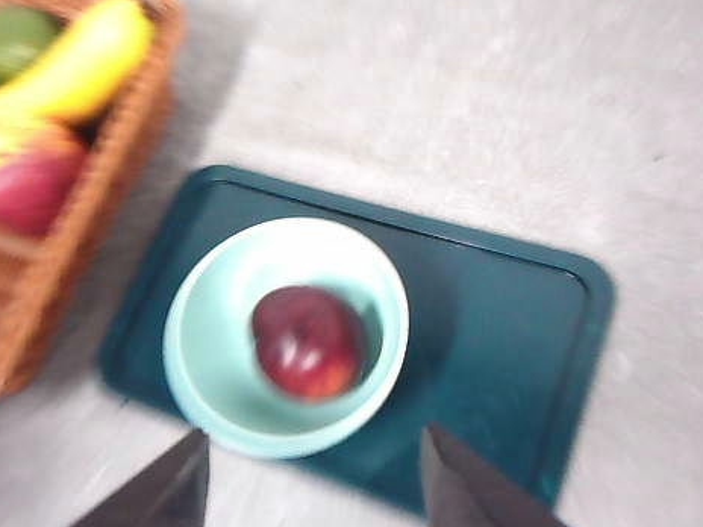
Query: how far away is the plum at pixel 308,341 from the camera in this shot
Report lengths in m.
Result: Its depth is about 0.329 m.
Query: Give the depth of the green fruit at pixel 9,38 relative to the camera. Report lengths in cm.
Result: Around 43.4 cm.
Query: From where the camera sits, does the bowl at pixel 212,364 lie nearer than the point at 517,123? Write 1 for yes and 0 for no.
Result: 1
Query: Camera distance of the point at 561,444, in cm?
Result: Maybe 34.2 cm.
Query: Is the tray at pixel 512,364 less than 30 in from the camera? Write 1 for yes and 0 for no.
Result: 1
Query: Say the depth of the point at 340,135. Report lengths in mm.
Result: Estimated at 442 mm.
